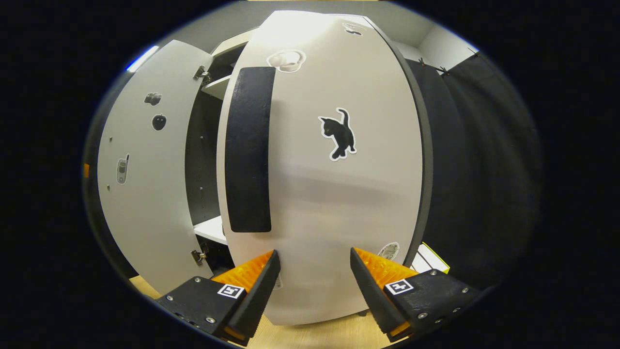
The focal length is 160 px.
The camera sees the surface at (410, 201) at a depth of 14.8 cm.
The distance between the camera and the surface at (379, 170) comes out to 14.5 cm.
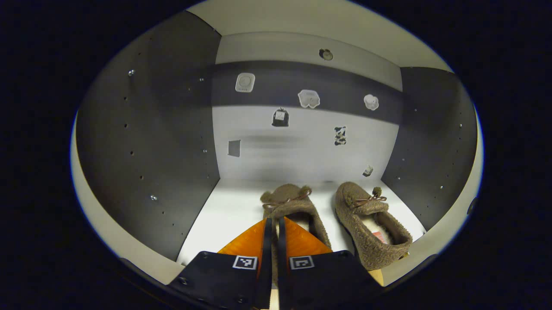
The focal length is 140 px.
The camera sees the surface at (329, 128) at a depth of 28.2 cm.
The distance between the camera and the surface at (302, 146) comes out to 30.4 cm.
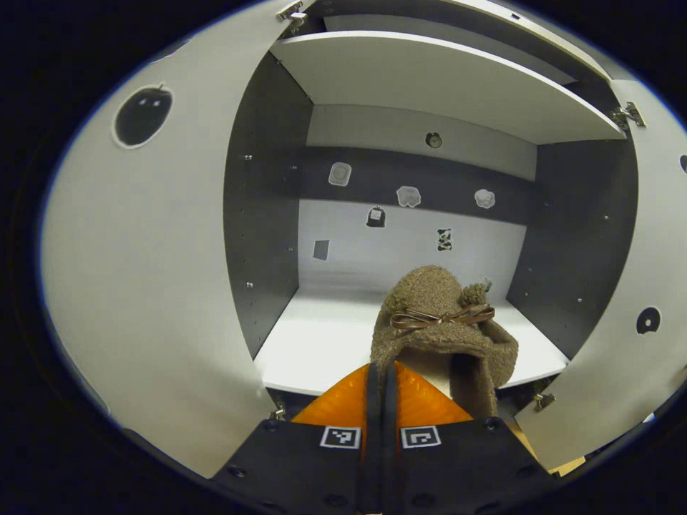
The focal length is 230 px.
The camera sees the surface at (373, 374) at a depth of 11.1 cm.
The distance between the camera and the surface at (217, 295) comes out to 17.5 cm.
